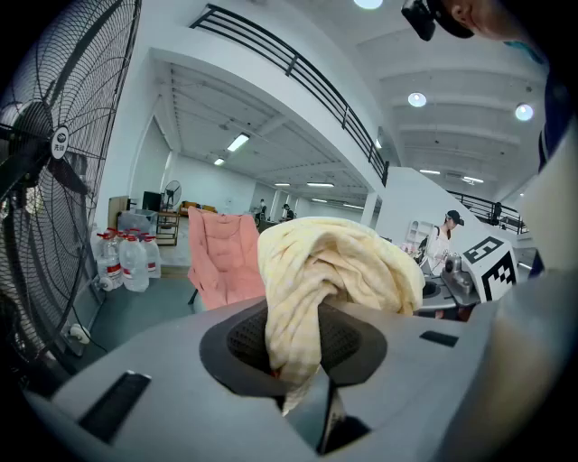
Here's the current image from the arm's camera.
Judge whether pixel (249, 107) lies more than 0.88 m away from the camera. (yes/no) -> yes
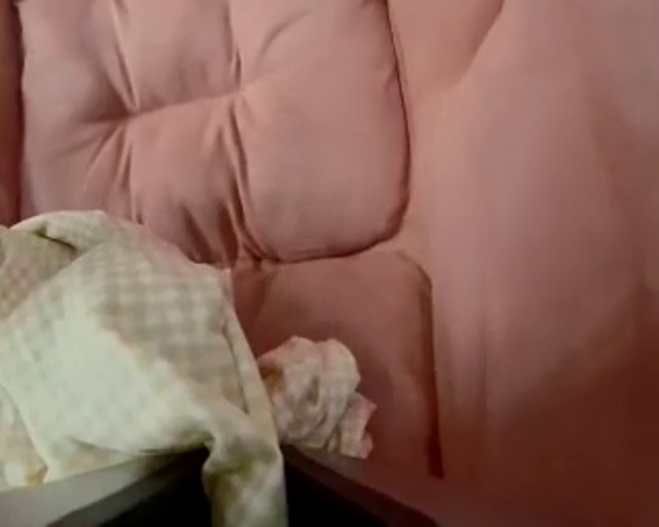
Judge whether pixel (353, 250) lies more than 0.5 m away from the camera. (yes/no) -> no
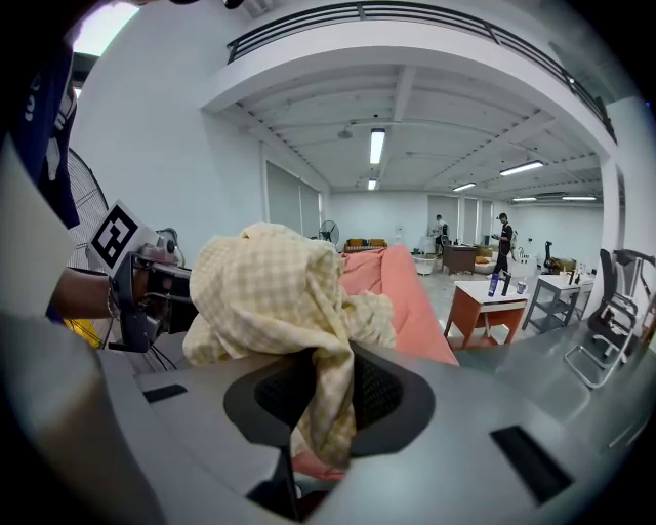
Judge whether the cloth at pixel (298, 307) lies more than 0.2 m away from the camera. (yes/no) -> no
